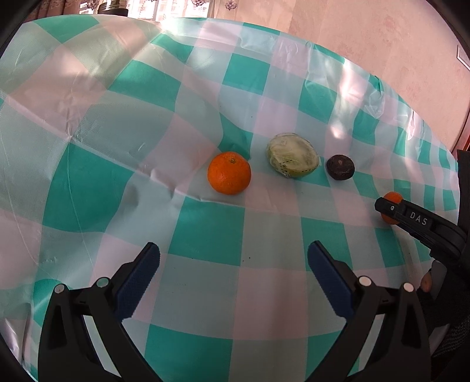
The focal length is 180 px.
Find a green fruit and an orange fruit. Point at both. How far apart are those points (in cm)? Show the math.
Green fruit: at (291, 154), depth ≈ 19.0 cm
Orange fruit: at (229, 171), depth ≈ 15.8 cm
Offset across the image ≈ 7.1 cm
Depth offset = 19.0 - 15.8 = 3.2 cm
Total distance = √(offset across the image² + depth offset²) = √(7.1² + 3.2²) = 7.8 cm
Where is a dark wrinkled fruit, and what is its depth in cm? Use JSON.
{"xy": [340, 167], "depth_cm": 21.5}
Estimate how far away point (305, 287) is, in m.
0.12
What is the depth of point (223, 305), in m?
0.11
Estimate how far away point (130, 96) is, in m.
0.10
